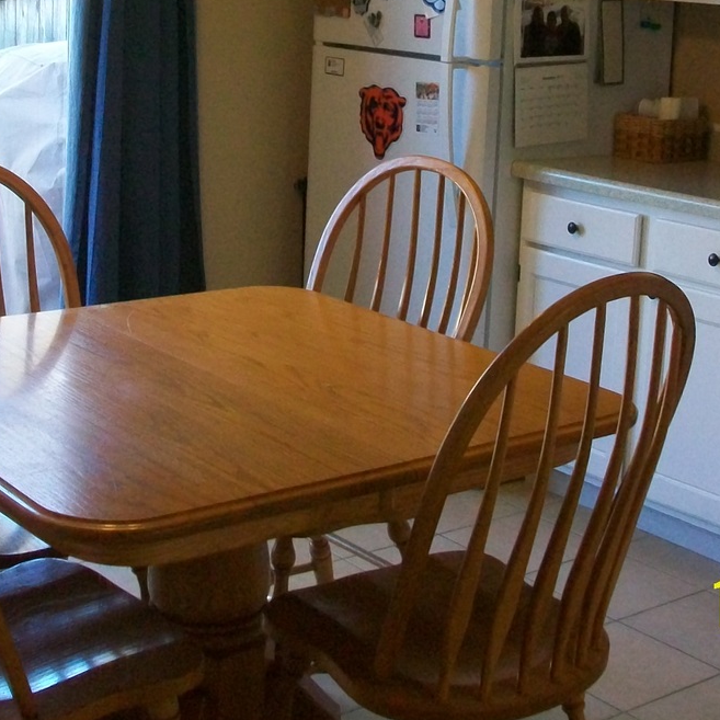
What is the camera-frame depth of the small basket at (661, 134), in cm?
418.1
